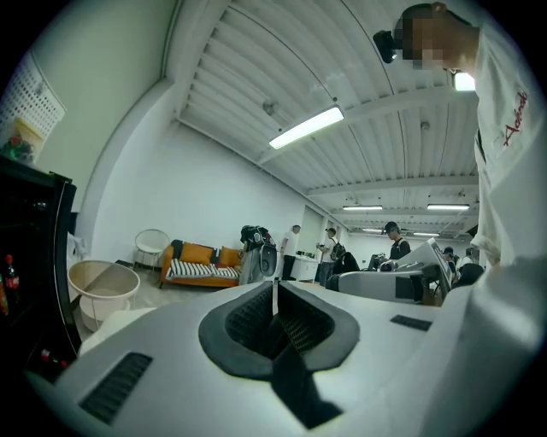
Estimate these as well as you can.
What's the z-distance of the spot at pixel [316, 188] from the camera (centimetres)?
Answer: 382.4 centimetres
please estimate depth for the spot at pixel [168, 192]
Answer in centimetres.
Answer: 190.3 centimetres
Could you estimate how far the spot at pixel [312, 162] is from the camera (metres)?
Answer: 2.724 metres
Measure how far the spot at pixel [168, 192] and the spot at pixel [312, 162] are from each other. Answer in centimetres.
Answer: 296.3 centimetres
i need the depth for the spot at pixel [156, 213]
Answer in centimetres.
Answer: 176.8 centimetres
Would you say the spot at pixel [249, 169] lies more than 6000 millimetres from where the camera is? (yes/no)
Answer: no
